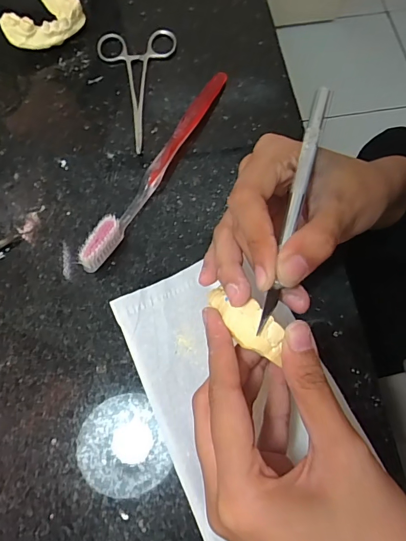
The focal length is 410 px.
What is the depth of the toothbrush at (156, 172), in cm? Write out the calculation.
Opposite edges: (226, 76), (82, 268)
Real span across the line of sight ≈ 17.1 cm
Span in the image = √((226 − 82)² + (268 − 76)²) = 240 px
Distance from the camera = focal length × real span ÷ span in the image = 410 × 17.1 ÷ 240 = 29.2 cm
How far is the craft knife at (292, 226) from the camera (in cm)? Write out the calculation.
Opposite edges: (322, 86), (264, 326)
Real span across the line of sight ≈ 12.4 cm
Span in the image = √((322 − 264)² + (326 − 86)²) = 247 px
Distance from the camera = focal length × real span ÷ span in the image = 410 × 12.4 ÷ 247 = 20.6 cm
